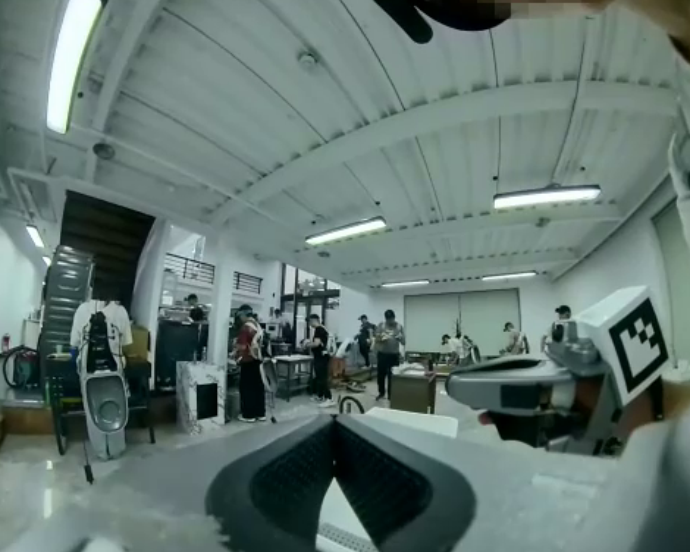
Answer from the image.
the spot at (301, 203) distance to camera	281 cm
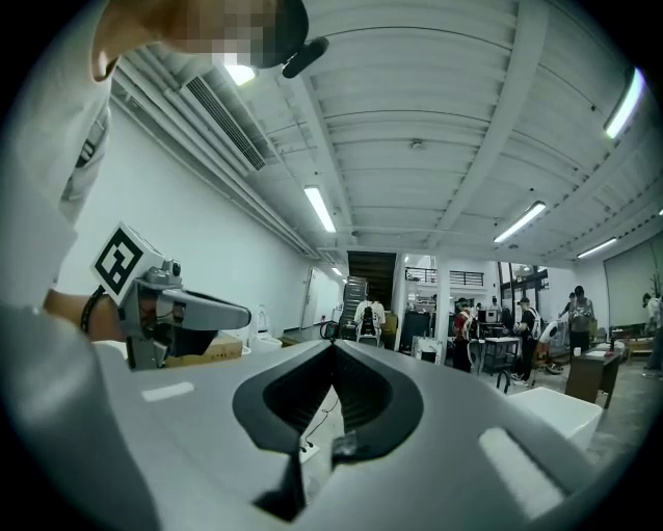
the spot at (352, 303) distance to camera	354 cm
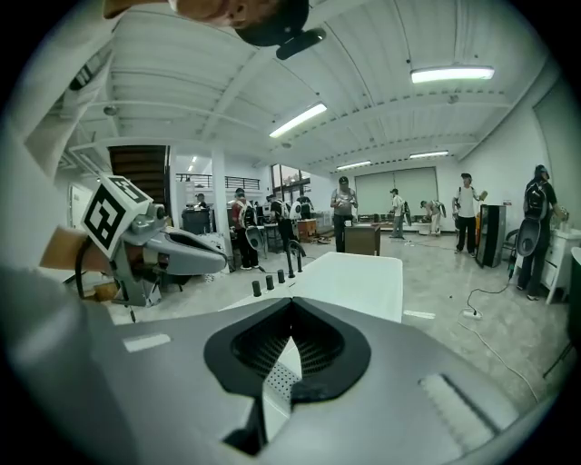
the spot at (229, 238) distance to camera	275 cm
